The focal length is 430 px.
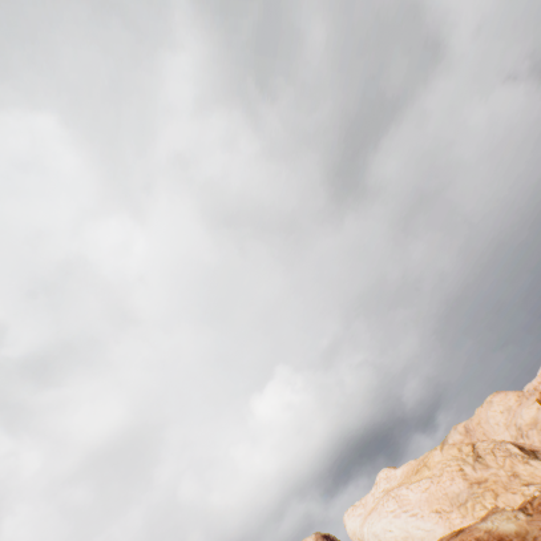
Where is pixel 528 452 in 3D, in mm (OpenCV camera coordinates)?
(18274, 13024, 30425)

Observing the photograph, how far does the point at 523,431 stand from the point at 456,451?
3969 cm

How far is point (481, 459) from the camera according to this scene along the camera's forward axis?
1200 inches

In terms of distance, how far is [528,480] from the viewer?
2840 cm

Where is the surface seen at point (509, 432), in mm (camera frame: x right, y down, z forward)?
(37009, 25343, 66415)

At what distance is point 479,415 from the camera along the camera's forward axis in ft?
255

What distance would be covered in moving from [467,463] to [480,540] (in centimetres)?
1101

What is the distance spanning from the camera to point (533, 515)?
21404 millimetres

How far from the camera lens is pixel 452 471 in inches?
1210

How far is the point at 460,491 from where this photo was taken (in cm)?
2981

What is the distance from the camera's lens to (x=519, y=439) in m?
63.4

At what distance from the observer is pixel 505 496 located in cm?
2840

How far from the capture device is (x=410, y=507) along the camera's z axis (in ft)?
103

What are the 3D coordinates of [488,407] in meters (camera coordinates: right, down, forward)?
(37.35, 23.74, 73.59)
